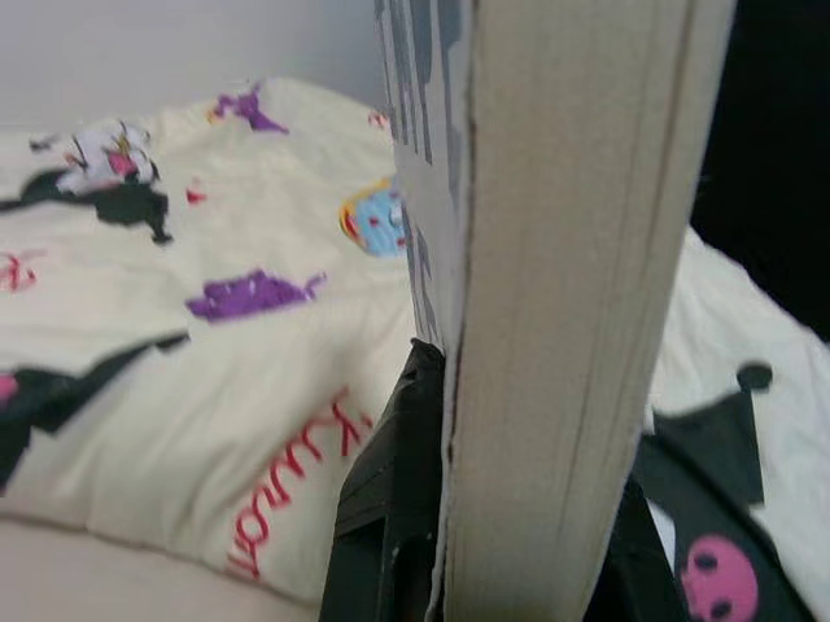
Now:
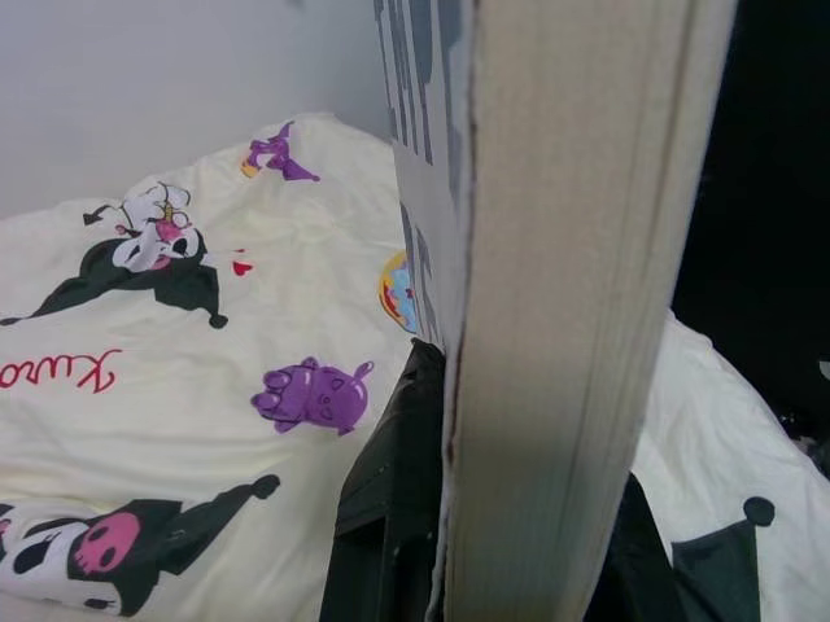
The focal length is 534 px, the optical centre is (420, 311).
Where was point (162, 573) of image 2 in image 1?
[34, 430]
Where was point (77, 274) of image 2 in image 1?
[13, 194]
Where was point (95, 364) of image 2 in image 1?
[14, 263]
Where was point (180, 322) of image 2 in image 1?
[120, 237]
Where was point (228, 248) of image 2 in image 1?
[184, 180]
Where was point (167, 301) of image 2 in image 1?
[110, 219]
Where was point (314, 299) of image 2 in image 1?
[269, 225]
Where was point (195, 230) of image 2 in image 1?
[150, 163]
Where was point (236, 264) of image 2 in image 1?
[190, 194]
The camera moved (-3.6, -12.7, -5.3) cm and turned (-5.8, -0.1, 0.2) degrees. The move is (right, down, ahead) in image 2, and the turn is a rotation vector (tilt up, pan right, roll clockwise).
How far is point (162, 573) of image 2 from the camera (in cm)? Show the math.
In image 1: (34, 430)
Lens distortion: small
Corrected for the turn = (34, 430) rotated by (5.8, 0.1, -0.2) degrees = (42, 376)
Parallax in y = 376 - 573 = -197 px
Pixels from centre = 376 - 311 = 65 px
Depth = (focal length * move down - pixels from centre * move ahead) / parallax = (534 * (-12.7) - 65 * (-5.3)) / (-197) = (-6781.8 - (-344.5)) / (-197) = -6437.3 / (-197) = 32.7 cm
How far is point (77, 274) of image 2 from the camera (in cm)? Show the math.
In image 1: (13, 194)
Lens distortion: small
Corrected for the turn = (13, 194) rotated by (5.8, 0.1, -0.2) degrees = (3, 138)
Parallax in y = 138 - 274 = -136 px
Pixels from centre = 138 - 311 = -173 px
Depth = (focal length * move down - pixels from centre * move ahead) / parallax = (534 * (-12.7) - (-173) * (-5.3)) / (-136) = (-6781.8 - 916.9) / (-136) = -7698.7 / (-136) = 56.6 cm
